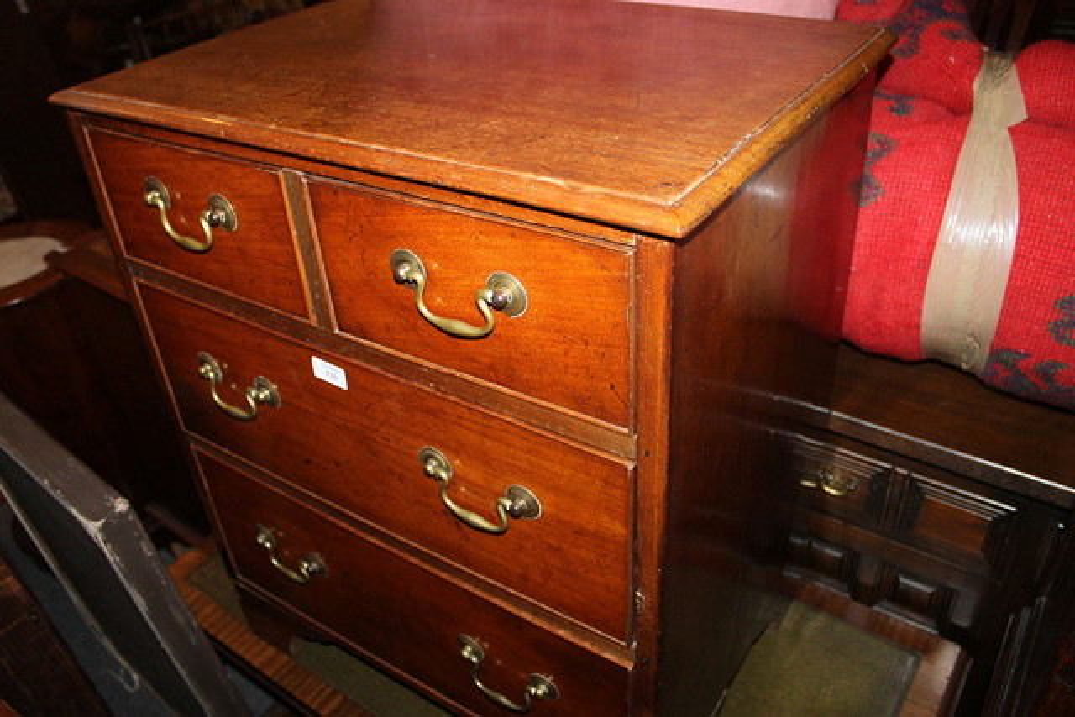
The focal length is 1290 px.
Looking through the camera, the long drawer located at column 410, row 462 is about 1.33 m away.
